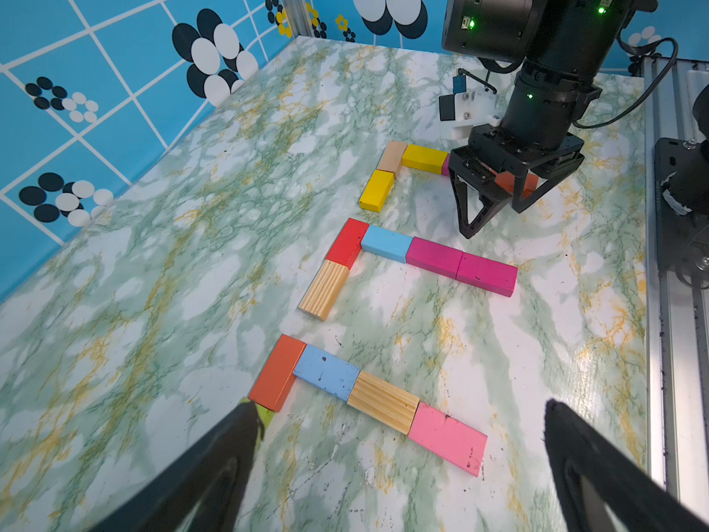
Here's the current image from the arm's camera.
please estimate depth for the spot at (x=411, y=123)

469 millimeters or so.

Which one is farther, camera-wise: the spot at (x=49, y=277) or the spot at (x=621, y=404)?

The spot at (x=49, y=277).

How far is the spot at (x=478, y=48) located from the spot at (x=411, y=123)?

Just about 270 millimeters.

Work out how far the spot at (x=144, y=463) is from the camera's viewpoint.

Its depth is about 308 millimeters.

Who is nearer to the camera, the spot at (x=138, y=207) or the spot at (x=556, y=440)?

The spot at (x=556, y=440) is the nearer one.

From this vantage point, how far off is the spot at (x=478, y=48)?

Looks like 207 millimeters.

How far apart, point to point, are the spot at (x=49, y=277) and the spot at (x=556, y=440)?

roughly 581 millimeters

